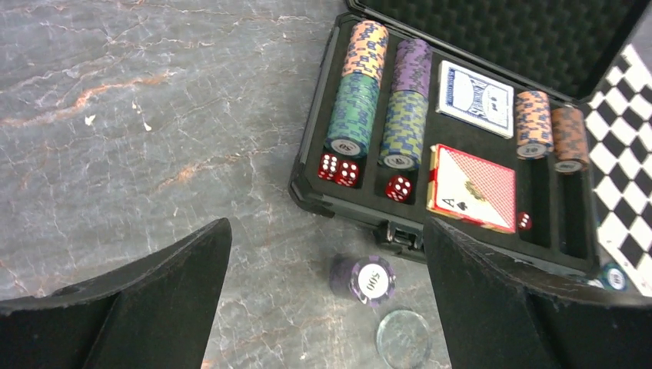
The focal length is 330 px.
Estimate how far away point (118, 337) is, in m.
0.070
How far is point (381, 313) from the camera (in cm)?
33.1
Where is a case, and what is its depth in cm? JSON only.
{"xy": [542, 45], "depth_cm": 39.3}
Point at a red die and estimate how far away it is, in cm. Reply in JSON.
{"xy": [349, 171], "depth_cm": 29.4}
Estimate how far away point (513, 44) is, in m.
0.390
